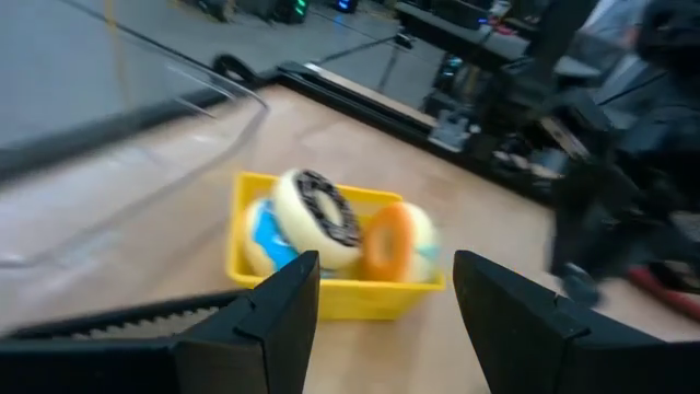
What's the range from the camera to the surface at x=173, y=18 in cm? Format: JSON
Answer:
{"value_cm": 323}
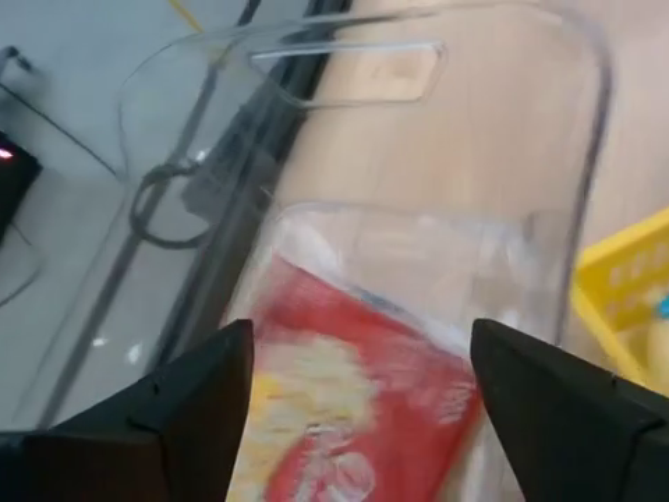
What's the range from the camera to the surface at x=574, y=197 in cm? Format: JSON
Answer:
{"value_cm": 19}
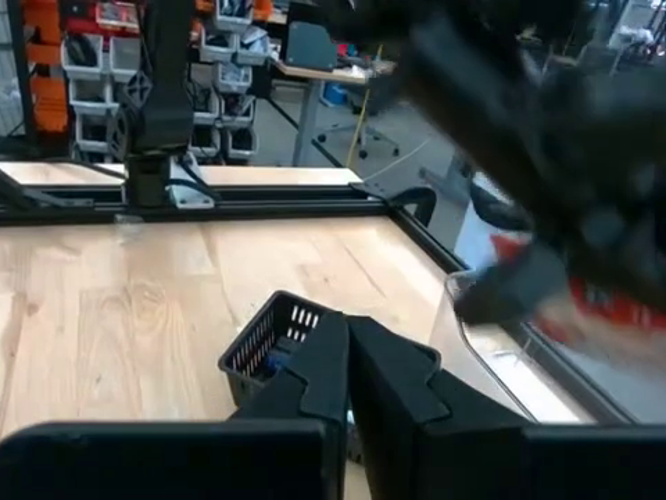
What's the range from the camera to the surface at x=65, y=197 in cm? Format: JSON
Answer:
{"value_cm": 54}
